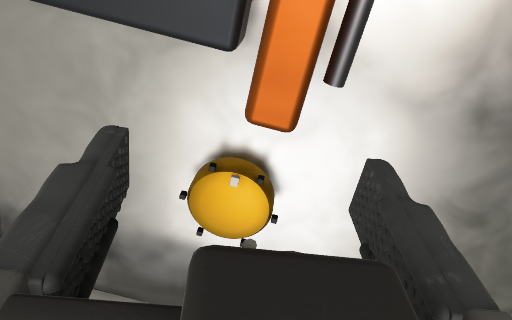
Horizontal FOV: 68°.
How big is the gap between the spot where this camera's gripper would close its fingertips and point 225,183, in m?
0.201

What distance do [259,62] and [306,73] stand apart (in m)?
0.024

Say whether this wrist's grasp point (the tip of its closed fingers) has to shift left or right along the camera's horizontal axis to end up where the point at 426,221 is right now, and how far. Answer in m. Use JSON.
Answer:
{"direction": "right", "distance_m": 0.059}

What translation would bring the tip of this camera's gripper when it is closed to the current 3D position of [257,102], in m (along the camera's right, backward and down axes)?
(0.005, -0.042, -0.035)

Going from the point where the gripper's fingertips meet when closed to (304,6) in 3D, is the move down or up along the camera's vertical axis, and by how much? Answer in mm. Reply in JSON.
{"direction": "up", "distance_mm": 75}

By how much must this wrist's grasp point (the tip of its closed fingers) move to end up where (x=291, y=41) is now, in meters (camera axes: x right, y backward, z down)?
(0.021, -0.025, -0.062)

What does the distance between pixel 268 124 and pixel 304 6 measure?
2.44 inches

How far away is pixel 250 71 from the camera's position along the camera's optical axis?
13.02 inches

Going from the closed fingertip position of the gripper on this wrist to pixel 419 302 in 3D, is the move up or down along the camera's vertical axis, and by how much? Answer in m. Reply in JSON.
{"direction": "down", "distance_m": 0.035}

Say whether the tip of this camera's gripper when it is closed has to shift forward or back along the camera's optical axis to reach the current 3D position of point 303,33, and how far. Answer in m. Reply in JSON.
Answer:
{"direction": "forward", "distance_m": 0.022}

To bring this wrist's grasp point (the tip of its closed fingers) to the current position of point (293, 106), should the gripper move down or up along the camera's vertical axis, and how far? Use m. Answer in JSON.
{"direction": "up", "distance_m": 0.033}

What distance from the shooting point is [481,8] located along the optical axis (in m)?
0.285

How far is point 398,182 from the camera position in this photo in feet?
0.465

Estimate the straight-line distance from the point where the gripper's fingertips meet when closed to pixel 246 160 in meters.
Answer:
0.216

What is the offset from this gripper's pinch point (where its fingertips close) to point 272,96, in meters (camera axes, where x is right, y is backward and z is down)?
(0.012, -0.039, -0.038)

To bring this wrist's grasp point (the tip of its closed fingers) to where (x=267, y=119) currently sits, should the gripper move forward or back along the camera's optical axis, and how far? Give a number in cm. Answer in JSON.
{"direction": "forward", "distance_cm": 4.6}

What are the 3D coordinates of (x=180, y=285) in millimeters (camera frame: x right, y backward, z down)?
(-94, -472, 156)

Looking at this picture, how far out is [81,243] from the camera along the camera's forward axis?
0.317ft

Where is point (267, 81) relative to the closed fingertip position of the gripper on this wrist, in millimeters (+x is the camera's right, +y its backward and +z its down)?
(10, -36, -45)
